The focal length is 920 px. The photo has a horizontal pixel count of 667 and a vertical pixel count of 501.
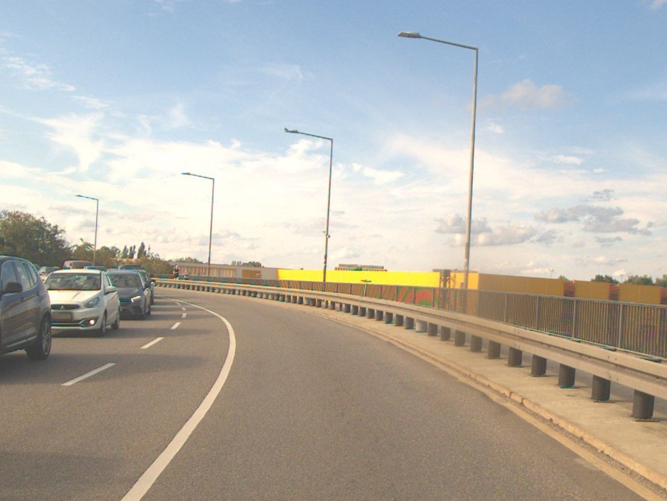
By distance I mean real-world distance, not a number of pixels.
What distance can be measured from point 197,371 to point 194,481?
24.5 feet

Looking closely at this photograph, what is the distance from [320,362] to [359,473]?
8726mm

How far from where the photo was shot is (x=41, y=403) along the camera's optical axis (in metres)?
10.7

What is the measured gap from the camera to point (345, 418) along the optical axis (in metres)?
9.62

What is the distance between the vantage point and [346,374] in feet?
45.8

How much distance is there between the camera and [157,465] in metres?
7.22

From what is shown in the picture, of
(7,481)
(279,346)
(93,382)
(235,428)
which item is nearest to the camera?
(7,481)

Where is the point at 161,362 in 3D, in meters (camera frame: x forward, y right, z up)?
(15.50, -2.87, -1.79)

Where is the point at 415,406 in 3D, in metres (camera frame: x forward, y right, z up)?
(10.64, 0.96, -1.73)

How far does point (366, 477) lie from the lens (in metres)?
6.81

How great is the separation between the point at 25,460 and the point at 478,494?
3682 millimetres

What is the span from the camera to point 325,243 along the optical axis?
164 feet

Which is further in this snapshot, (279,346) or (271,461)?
(279,346)

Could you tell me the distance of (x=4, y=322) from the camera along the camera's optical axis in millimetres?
13200

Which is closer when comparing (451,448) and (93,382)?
(451,448)

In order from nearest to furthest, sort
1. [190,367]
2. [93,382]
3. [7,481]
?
[7,481], [93,382], [190,367]

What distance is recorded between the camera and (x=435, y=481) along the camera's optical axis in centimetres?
671

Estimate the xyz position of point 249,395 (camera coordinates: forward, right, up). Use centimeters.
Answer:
(1137, -103, -170)

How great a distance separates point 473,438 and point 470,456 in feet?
3.19

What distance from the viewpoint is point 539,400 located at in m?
10.7

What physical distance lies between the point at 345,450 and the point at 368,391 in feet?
13.2

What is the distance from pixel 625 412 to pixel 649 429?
1.05 meters

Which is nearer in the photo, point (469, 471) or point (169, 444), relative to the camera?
point (469, 471)
